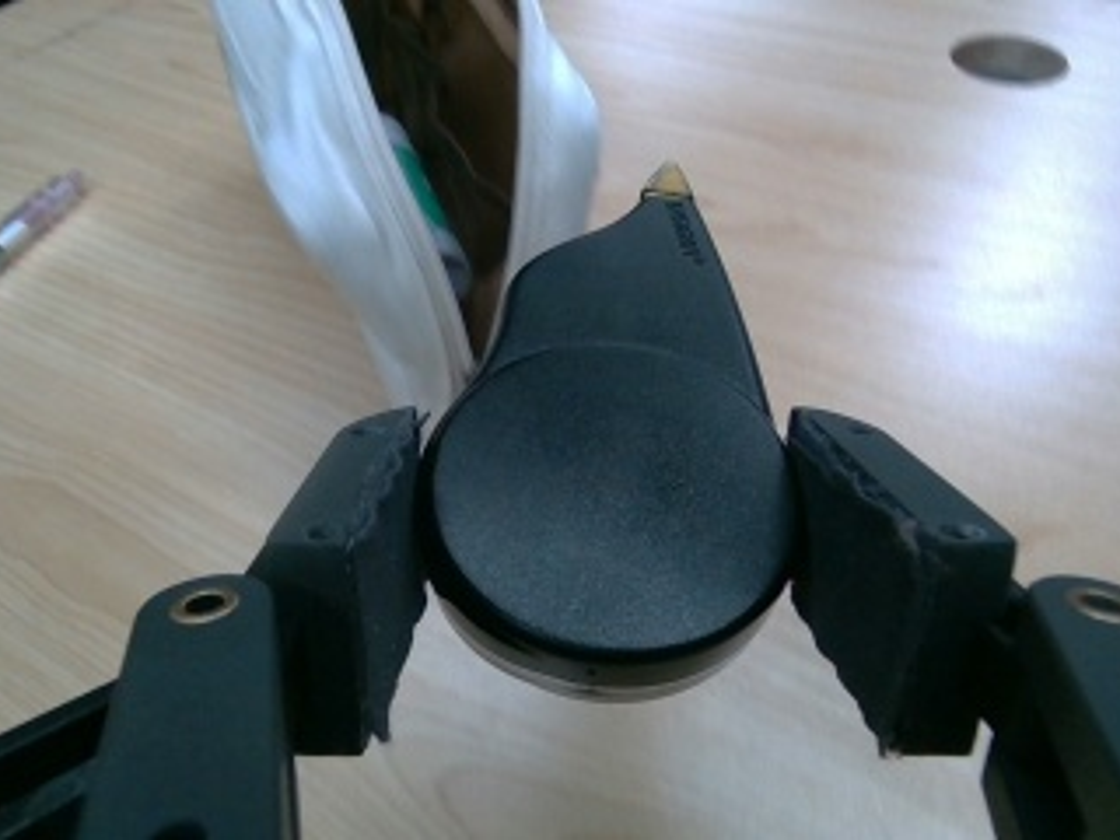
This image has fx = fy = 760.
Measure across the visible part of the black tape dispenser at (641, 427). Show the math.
Real size ≈ 4.4 cm
Edge pixels: (431, 498), (759, 388)
Apparent size = √((759 - 431)² + (498 - 388)²) = 346 px
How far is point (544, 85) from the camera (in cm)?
16.0
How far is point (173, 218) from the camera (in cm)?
31.2
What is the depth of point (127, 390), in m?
0.252
